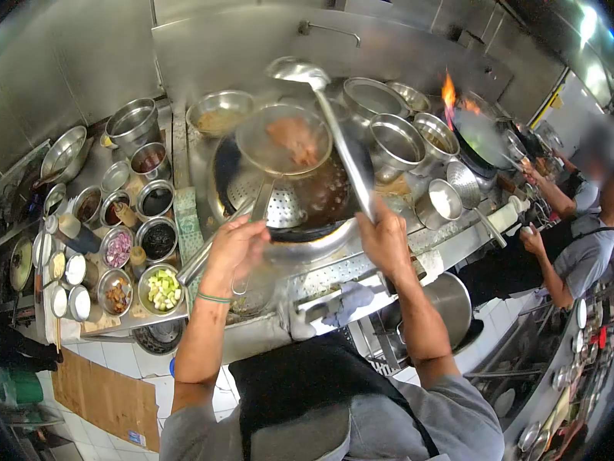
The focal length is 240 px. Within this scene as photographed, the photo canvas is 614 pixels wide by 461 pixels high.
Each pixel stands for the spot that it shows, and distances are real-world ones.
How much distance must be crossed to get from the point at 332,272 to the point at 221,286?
0.42 m

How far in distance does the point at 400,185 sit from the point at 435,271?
0.36 metres

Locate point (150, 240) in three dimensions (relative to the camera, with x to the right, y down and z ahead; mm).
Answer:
(-505, 36, 643)

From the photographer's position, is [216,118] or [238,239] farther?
[216,118]

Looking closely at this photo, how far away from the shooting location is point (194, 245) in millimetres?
644

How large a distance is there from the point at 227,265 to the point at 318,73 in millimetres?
365

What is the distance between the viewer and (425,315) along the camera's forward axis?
351 millimetres

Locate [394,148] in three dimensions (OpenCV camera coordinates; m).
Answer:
(0.344, -0.317, 0.845)

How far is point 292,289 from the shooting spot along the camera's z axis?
0.67 metres

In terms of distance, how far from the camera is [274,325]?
56.6 centimetres

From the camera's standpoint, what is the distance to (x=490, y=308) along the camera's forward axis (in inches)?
54.91

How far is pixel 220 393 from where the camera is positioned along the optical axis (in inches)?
39.09

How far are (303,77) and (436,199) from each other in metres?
0.65

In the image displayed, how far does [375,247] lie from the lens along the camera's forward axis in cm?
34.8

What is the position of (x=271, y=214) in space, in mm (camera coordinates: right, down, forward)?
(-82, -38, 544)

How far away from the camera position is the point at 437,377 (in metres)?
0.30

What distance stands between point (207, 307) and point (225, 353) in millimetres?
281

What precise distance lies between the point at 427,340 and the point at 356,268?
15.15 inches

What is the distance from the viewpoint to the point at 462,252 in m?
0.80
